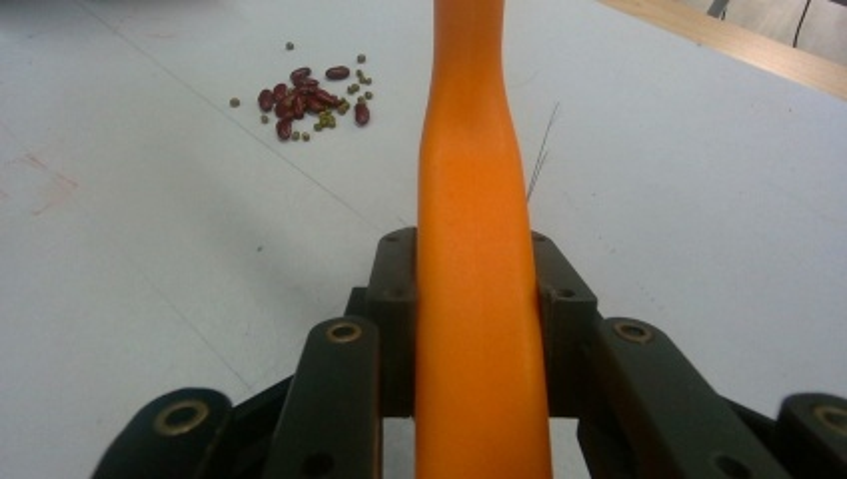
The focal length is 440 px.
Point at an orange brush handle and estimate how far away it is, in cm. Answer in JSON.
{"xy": [480, 400], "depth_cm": 7.2}
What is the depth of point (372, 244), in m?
0.217
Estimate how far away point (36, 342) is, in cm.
18.0
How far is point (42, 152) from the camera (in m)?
0.237
